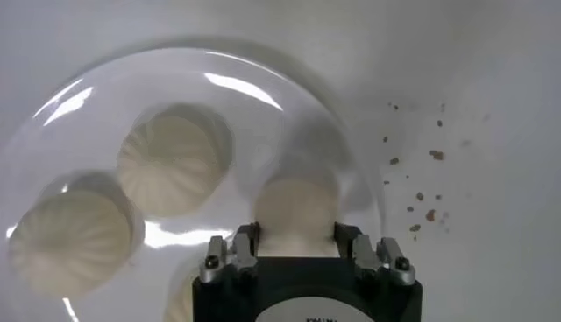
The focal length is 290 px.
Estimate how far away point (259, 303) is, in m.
0.131
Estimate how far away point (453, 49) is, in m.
0.271
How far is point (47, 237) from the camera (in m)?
0.200
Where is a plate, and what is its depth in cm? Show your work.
Position in the image: (281, 139)
Edges: (113, 60), (193, 269)
Apparent span = sqrt((193 - 113)^2 + (269 - 60)^2) = 224 px
Real span: about 18.4 cm
Distance = focal length * real span / apparent span = 290 * 18.4 / 224 = 23.8 cm
